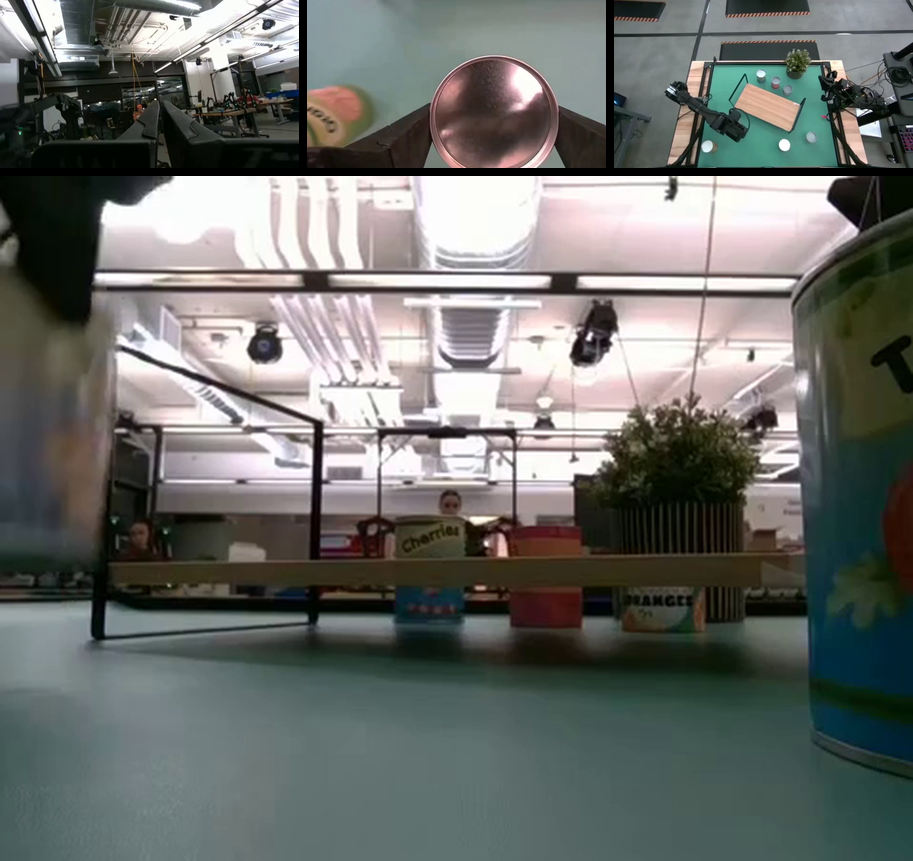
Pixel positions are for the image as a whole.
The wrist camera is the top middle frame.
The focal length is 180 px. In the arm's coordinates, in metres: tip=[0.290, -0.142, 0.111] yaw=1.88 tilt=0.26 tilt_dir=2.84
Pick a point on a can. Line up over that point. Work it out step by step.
Can: at (493, 115)
Spot straight below the gripper: (491, 110)
Gap right in the picture: about -0.002 m
Gap up in the picture: about 0.002 m
Picture right, in the arm's axes = (cos(yaw), sin(yaw)) = (cos(1.88), sin(1.88)) = (-0.304, 0.953)
Picture up, in the arm's axes = (-sin(yaw), cos(yaw)) = (-0.953, -0.304)
Move = gap right * picture right + gap up * picture up = -0.002 * (-0.304, 0.953) + 0.002 * (-0.953, -0.304) = (-0.001, -0.003) m
New position = tip + move = (0.290, -0.142) + (-0.001, -0.003) = (0.289, -0.145) m
Distance to move = sqrt((-0.001)^2 + (-0.003)^2) = 0.003 m
Lined up before the move (within 0.02 m)? 0.003 < 0.02, so yes
